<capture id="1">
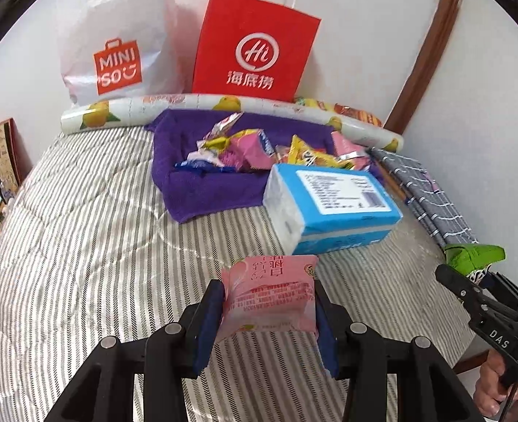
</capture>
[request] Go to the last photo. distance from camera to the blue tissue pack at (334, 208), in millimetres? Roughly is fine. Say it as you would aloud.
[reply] Two hundred nine millimetres.
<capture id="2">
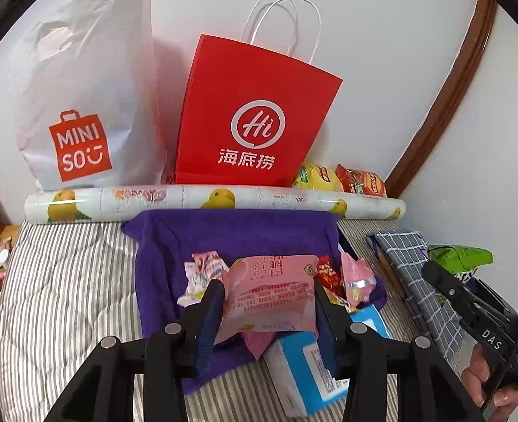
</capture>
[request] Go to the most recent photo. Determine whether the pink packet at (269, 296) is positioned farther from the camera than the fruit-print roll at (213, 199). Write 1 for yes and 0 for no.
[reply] 0
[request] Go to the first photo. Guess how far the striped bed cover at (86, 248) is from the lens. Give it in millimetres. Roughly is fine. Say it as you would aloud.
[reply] One hundred seventy-three millimetres.
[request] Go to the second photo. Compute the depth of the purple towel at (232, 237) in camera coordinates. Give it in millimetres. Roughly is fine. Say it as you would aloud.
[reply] Three hundred forty-six millimetres.
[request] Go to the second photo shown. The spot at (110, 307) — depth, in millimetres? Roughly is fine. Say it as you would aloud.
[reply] Two hundred eight millimetres.
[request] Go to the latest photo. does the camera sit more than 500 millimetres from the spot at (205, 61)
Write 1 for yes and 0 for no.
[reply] 0
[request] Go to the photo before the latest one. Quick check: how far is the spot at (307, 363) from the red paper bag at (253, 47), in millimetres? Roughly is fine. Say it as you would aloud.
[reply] Four hundred ninety-one millimetres.
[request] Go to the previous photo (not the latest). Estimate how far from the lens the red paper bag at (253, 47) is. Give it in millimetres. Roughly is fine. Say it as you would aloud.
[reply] Three hundred fifty-four millimetres.
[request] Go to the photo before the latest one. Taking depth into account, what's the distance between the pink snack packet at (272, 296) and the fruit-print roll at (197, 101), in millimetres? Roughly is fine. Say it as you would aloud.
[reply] Three hundred seventy-one millimetres.
